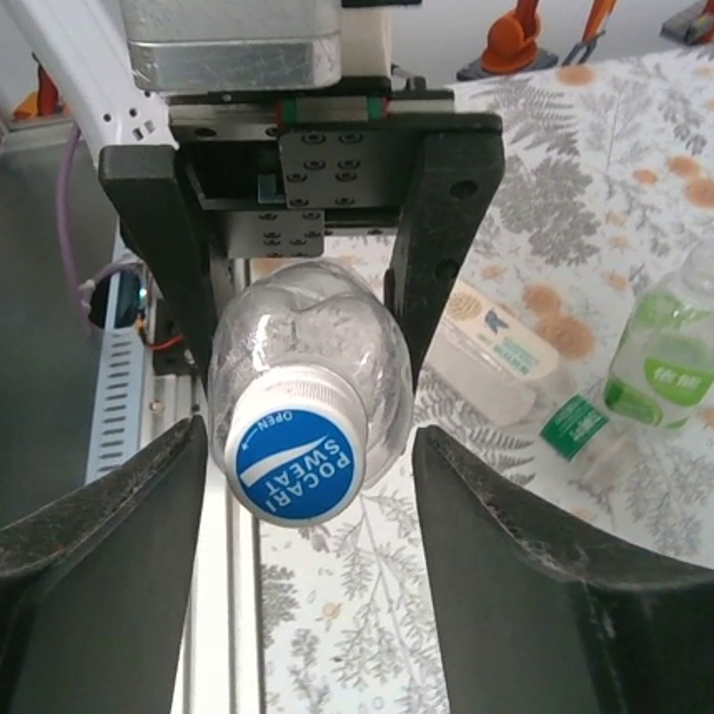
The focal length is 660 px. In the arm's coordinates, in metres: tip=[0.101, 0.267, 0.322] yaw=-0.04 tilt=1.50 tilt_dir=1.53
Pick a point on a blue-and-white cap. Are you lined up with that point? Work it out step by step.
Blue-and-white cap: pixel (293, 445)
Where the gripper would land if lowered vertically: (308, 437)
Gap right in the image ≈ -0.001 m
Gap up in the image ≈ -0.011 m
Image right, in the arm's axes = (cos(yaw), sin(yaw)) = (cos(-0.04), sin(-0.04)) = (0.999, -0.040)
Image up, in the arm's axes = (-sin(yaw), cos(yaw)) = (0.040, 0.999)
Move = gap right * image right + gap up * image up = -0.001 * (0.999, -0.040) + (-0.011) * (0.040, 0.999) = (-0.001, -0.011) m
New position = tip + move = (0.101, 0.267) + (-0.001, -0.011) = (0.100, 0.256) m
Distance to move = sqrt((-0.001)^2 + (-0.011)^2) = 0.011 m
Lined up (within 0.02 m)? 0.011 < 0.02, so yes
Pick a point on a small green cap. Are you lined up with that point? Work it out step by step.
Small green cap: pixel (576, 426)
Where the gripper would land if lowered vertically: (308, 437)
Gap right in the image ≈ 0.148 m
Gap up in the image ≈ 0.146 m
Image right, in the arm's axes = (cos(yaw), sin(yaw)) = (cos(-0.04), sin(-0.04)) = (0.999, -0.040)
Image up, in the arm's axes = (-sin(yaw), cos(yaw)) = (0.040, 0.999)
Move = gap right * image right + gap up * image up = 0.148 * (0.999, -0.040) + 0.146 * (0.040, 0.999) = (0.154, 0.140) m
New position = tip + move = (0.101, 0.267) + (0.154, 0.140) = (0.255, 0.407) m
Distance to move = sqrt(0.154^2 + 0.140^2) = 0.208 m
Lined up (within 0.02 m)? 0.208 >= 0.02, so no
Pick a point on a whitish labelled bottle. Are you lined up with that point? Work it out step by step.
Whitish labelled bottle: pixel (498, 348)
Where the gripper would land if lowered vertically: (308, 437)
Gap right in the image ≈ 0.103 m
Gap up in the image ≈ 0.200 m
Image right, in the arm's axes = (cos(yaw), sin(yaw)) = (cos(-0.04), sin(-0.04)) = (0.999, -0.040)
Image up, in the arm's axes = (-sin(yaw), cos(yaw)) = (0.040, 0.999)
Move = gap right * image right + gap up * image up = 0.103 * (0.999, -0.040) + 0.200 * (0.040, 0.999) = (0.111, 0.196) m
New position = tip + move = (0.101, 0.267) + (0.111, 0.196) = (0.212, 0.463) m
Distance to move = sqrt(0.111^2 + 0.196^2) = 0.225 m
Lined up (within 0.02 m)? 0.225 >= 0.02, so no
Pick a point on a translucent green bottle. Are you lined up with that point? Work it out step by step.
Translucent green bottle: pixel (671, 348)
Where the gripper would land if lowered vertically: (308, 437)
Gap right in the image ≈ 0.194 m
Gap up in the image ≈ 0.160 m
Image right, in the arm's axes = (cos(yaw), sin(yaw)) = (cos(-0.04), sin(-0.04)) = (0.999, -0.040)
Image up, in the arm's axes = (-sin(yaw), cos(yaw)) = (0.040, 0.999)
Move = gap right * image right + gap up * image up = 0.194 * (0.999, -0.040) + 0.160 * (0.040, 0.999) = (0.200, 0.152) m
New position = tip + move = (0.101, 0.267) + (0.200, 0.152) = (0.301, 0.419) m
Distance to move = sqrt(0.200^2 + 0.152^2) = 0.251 m
Lined up (within 0.02 m)? 0.251 >= 0.02, so no
